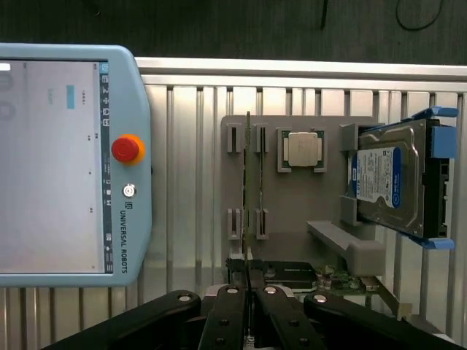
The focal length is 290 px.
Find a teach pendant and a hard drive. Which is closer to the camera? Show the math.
Teach pendant: at (65, 168), depth ~ 35.0 cm
Hard drive: at (393, 182), depth ~ 27.8 cm
Comparison: 27.8 < 35.0
Closer to the camera: hard drive
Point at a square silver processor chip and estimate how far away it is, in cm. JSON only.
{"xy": [303, 150], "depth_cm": 36.9}
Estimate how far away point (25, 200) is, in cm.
35.3
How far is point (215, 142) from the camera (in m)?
0.386
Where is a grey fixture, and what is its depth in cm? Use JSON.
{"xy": [292, 211], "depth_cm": 38.6}
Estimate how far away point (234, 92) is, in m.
0.385
